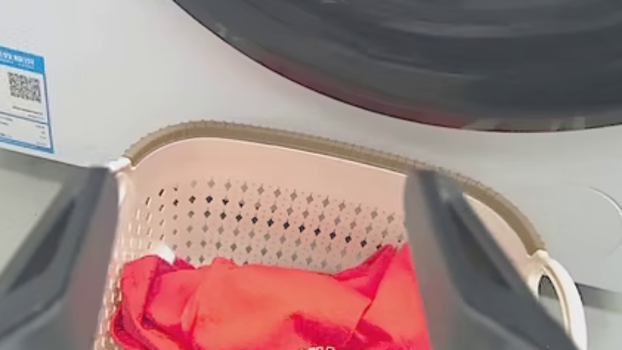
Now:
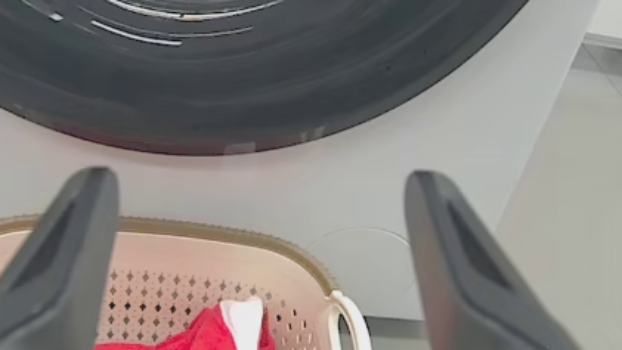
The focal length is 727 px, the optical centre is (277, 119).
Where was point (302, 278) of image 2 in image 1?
[503, 231]
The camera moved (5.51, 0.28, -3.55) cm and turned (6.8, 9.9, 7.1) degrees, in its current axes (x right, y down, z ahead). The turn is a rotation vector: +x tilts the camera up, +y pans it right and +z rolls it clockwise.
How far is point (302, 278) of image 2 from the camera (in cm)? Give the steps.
Same point in image 1: (503, 231)
Lens distortion: small
Corrected for the turn = (503, 231) rotated by (-6.8, -9.9, -7.1) degrees = (392, 294)
Shift in x = 392 - 302 = 90 px
Pixels from centre = 392 - 277 = 115 px
Depth = (focal length × move right - pixels from centre × move ahead) / shift = (727 × 5.51 - 115 × (-3.55)) / 90 = (4005.77 - (-408.25)) / 90 = 4414.02 / 90 = 49.0 cm
